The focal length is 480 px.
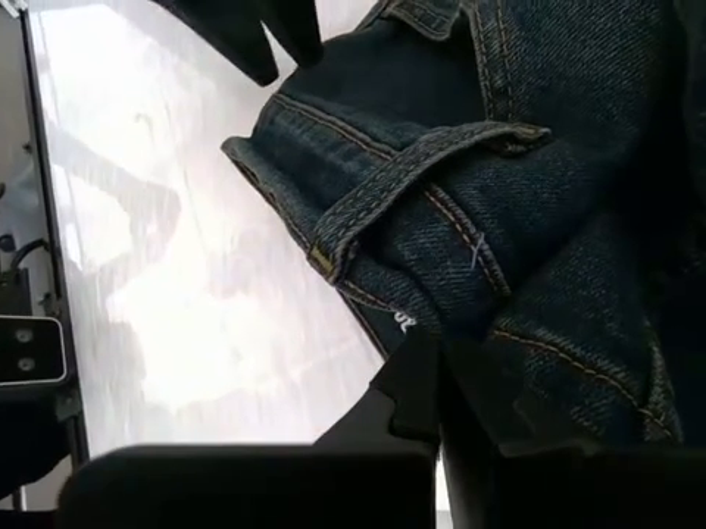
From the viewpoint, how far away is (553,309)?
0.110m

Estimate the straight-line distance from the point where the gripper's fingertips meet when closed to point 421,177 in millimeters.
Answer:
42

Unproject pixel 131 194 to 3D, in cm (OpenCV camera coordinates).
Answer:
(-15.0, -4.7, 33.2)

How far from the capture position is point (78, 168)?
36.5 centimetres

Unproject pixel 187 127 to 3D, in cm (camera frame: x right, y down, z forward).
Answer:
(-10.8, -9.0, 31.8)

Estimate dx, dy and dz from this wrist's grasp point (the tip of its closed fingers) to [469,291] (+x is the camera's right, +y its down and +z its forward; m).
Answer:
(0.010, -0.012, 0.005)

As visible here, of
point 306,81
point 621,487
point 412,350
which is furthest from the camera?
point 306,81

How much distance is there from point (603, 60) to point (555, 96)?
0.052 ft

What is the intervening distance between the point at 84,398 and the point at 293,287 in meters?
0.174

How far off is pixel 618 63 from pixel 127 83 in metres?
0.337

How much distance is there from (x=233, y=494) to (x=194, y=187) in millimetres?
292

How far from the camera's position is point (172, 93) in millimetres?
330

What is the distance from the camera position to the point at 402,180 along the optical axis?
0.119 metres

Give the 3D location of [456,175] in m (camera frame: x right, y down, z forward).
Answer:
(0.026, -0.022, 0.118)

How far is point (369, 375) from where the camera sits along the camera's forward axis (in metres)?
0.230

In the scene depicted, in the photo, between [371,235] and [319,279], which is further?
[319,279]

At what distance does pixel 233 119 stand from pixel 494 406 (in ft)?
0.899

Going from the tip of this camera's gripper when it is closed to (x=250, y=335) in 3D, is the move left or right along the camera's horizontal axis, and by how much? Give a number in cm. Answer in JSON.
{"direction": "left", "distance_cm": 7.4}

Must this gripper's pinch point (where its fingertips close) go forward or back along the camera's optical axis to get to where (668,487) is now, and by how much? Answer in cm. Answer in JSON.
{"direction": "back", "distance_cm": 7.6}

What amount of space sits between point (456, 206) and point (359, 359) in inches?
5.33

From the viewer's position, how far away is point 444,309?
0.373 ft

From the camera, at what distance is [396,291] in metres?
0.117

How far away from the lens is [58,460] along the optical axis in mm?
327

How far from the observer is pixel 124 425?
11.84 inches

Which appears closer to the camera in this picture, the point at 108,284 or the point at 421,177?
the point at 421,177

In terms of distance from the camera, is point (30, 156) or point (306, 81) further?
point (30, 156)

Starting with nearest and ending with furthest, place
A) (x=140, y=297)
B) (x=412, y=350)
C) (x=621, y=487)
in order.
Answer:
(x=621, y=487) → (x=412, y=350) → (x=140, y=297)
